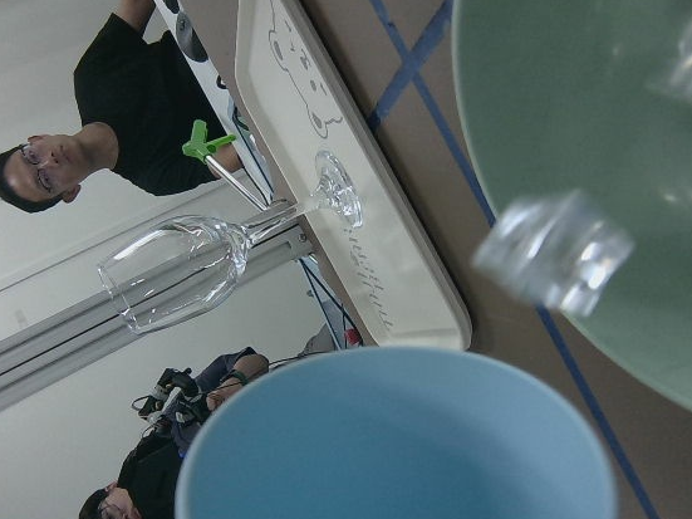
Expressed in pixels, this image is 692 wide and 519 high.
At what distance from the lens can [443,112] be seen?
29.3 centimetres

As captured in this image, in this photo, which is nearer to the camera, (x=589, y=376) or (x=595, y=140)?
(x=595, y=140)

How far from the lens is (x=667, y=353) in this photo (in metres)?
0.156

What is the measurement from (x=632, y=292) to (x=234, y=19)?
0.467 metres

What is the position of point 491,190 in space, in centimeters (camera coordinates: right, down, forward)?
(4.5, -2.1, 18.0)

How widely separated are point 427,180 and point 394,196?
0.116 ft

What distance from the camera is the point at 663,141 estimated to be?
6.58 inches

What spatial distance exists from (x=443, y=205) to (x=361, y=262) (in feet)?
0.672

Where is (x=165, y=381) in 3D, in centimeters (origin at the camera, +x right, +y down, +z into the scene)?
(-39.7, 26.8, 127.8)

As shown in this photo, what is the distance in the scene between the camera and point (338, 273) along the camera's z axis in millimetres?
586

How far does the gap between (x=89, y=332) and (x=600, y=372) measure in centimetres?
50.3

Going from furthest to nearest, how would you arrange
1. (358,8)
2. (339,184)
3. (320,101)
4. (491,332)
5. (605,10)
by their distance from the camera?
(339,184)
(320,101)
(491,332)
(358,8)
(605,10)

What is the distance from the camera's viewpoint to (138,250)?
42.6 cm

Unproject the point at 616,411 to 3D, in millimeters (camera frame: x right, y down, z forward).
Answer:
(132, 75, 283)

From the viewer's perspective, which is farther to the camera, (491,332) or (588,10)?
(491,332)

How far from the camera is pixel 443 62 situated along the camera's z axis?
27.3 centimetres

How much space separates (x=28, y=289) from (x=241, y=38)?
2.217 metres

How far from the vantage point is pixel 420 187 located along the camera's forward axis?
0.359 metres

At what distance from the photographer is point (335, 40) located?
1.198 feet

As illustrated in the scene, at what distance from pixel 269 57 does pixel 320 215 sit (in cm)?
15.7

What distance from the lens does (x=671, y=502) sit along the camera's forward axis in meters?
0.276

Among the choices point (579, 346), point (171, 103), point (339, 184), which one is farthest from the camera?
point (171, 103)

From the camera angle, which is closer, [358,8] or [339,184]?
[358,8]
